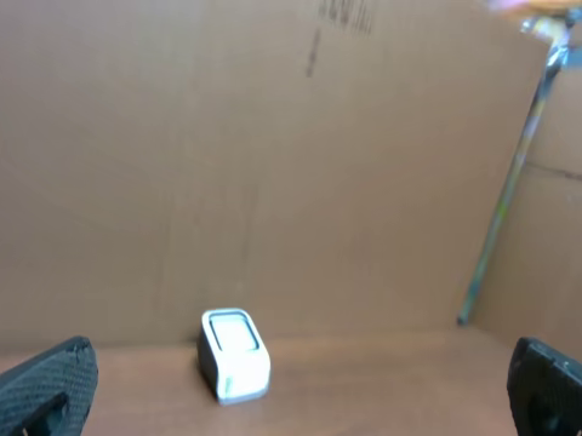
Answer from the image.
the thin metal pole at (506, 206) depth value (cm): 103
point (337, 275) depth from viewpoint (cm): 84
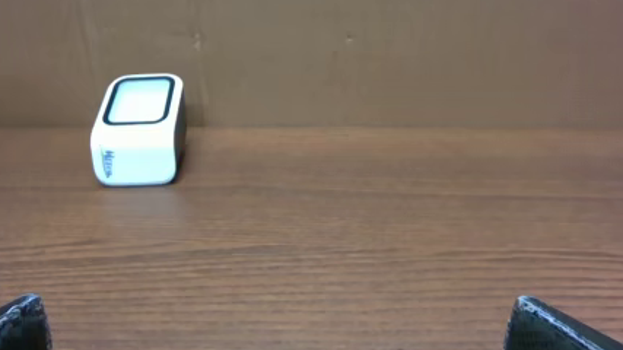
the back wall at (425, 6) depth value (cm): 56
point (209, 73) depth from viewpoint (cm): 61
